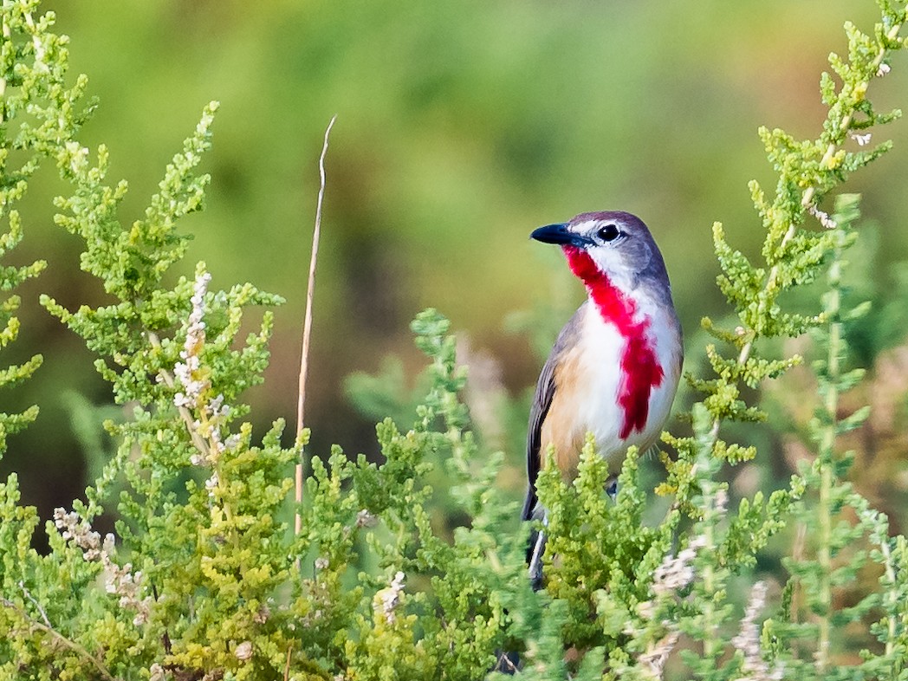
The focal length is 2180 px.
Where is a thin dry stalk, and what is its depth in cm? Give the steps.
Pixel: (308, 318)
Endpoints: (295, 533), (333, 115)
Size in pixels = √((333 − 295)² + (533 − 115)²) = 420 px
Actual size ≈ 17.4 cm
Depth = focal length × actual size ÷ size in pixels = 2180 × 17.4 ÷ 420 = 90.3 cm
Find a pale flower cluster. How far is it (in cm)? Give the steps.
Pixel: (201, 387)
Endpoints: (197, 275), (211, 494)
Size in pixels = √((211 − 197)² + (494 − 275)²) = 219 px
Actual size ≈ 8.5 cm
Depth = focal length × actual size ÷ size in pixels = 2180 × 8.5 ÷ 219 = 84.6 cm
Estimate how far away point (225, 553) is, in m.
0.85
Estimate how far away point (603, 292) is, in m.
1.31
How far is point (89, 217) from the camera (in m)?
0.87
